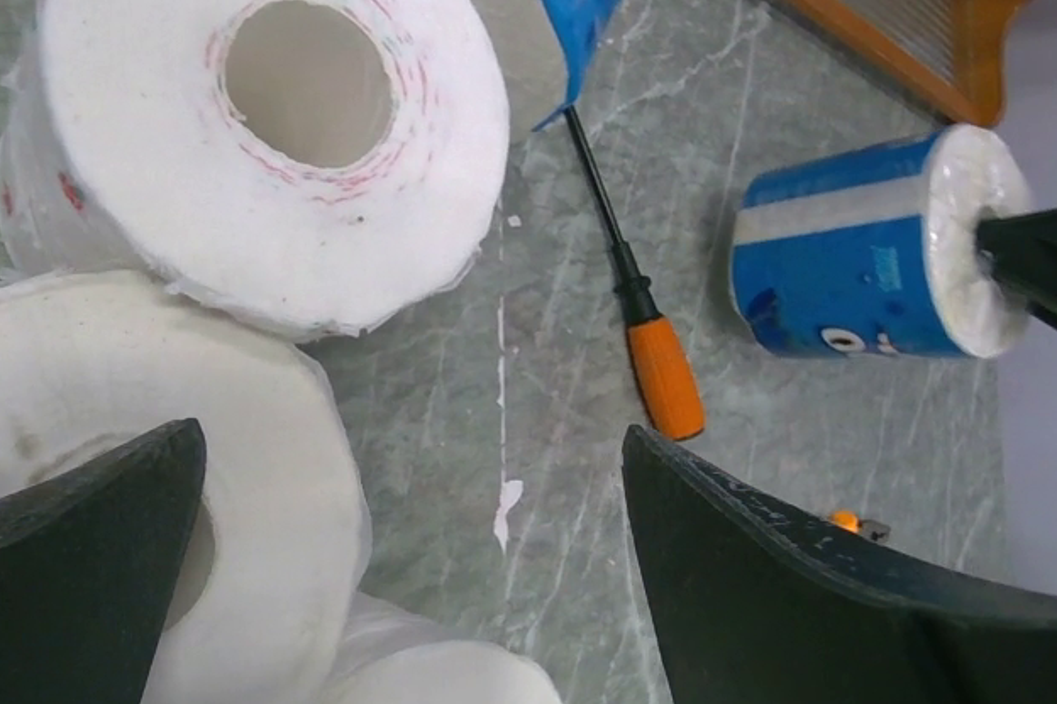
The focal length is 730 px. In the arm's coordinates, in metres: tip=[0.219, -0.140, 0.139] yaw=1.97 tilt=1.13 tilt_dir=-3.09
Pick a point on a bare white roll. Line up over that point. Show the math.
Bare white roll: pixel (429, 694)
Going straight down, the gripper lands at: (199, 440)
Error right in the picture ~ 0.028 m
Error up in the picture ~ -0.063 m
Picture right, in the arm's axes = (cos(yaw), sin(yaw)) = (cos(1.97), sin(1.97)) = (-0.389, 0.921)
Picture up, in the arm's axes = (-sin(yaw), cos(yaw)) = (-0.921, -0.389)
Move = error right * picture right + error up * picture up = 0.028 * (-0.389, 0.921) + (-0.063) * (-0.921, -0.389) = (0.047, 0.050) m
Goal = tip + move = (0.219, -0.140) + (0.047, 0.050) = (0.266, -0.090) m
Length of the move = sqrt(0.047**2 + 0.050**2) = 0.069 m
Lined up already (within 0.02 m)? 0.069 >= 0.02, so no
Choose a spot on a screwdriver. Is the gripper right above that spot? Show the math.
Screwdriver: pixel (659, 357)
Going straight down, the gripper lands at: (199, 440)
Error right in the picture ~ 0.219 m
Error up in the picture ~ 0.045 m
Picture right, in the arm's axes = (cos(yaw), sin(yaw)) = (cos(1.97), sin(1.97)) = (-0.389, 0.921)
Picture up, in the arm's axes = (-sin(yaw), cos(yaw)) = (-0.921, -0.389)
Move = error right * picture right + error up * picture up = 0.219 * (-0.389, 0.921) + 0.045 * (-0.921, -0.389) = (-0.127, 0.184) m
Goal = tip + move = (0.219, -0.140) + (-0.127, 0.184) = (0.092, 0.044) m
Length of the move = sqrt((-0.127)**2 + 0.184**2) = 0.224 m
Lined up (within 0.02 m)? 0.224 >= 0.02, so no
